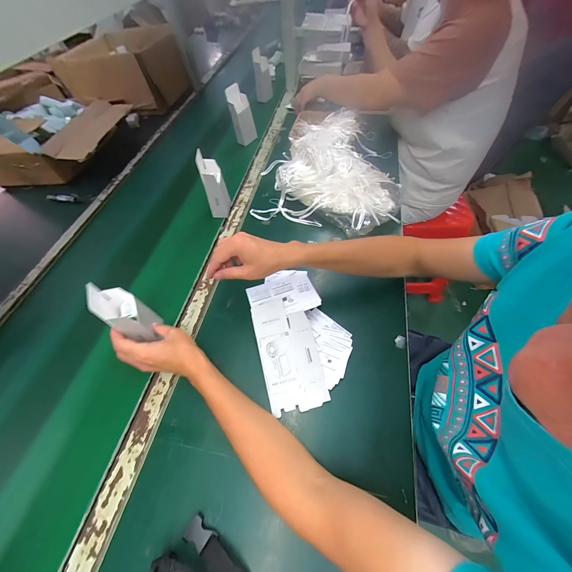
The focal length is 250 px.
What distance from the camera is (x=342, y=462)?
376 millimetres

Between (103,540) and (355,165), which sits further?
(355,165)

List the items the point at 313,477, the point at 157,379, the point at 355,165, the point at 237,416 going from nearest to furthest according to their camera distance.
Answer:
the point at 313,477
the point at 237,416
the point at 157,379
the point at 355,165

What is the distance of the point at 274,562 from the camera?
31.8cm

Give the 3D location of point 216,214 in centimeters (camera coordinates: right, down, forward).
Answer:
(-18.2, -18.7, 65.4)

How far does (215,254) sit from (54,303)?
505 mm

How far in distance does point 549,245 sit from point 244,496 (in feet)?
1.599

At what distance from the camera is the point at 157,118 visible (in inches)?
39.51

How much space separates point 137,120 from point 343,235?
915mm

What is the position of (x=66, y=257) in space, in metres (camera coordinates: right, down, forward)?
(-0.581, -0.074, 0.663)

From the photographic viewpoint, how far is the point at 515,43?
0.545m

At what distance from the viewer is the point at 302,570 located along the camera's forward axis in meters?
0.315

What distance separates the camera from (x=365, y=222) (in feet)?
1.830

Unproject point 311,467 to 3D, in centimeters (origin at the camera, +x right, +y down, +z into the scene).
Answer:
(3.3, 23.4, 32.3)

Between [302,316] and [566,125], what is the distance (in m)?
2.322

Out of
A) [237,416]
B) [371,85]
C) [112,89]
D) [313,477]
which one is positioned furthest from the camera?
[112,89]

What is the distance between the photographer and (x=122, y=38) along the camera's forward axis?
1.063 metres

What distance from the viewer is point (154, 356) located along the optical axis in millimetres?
401

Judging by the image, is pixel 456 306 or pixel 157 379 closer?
pixel 157 379

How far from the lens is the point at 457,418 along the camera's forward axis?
325mm

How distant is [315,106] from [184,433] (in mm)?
1013

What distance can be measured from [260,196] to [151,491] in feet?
2.166

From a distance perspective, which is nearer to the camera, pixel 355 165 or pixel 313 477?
pixel 313 477
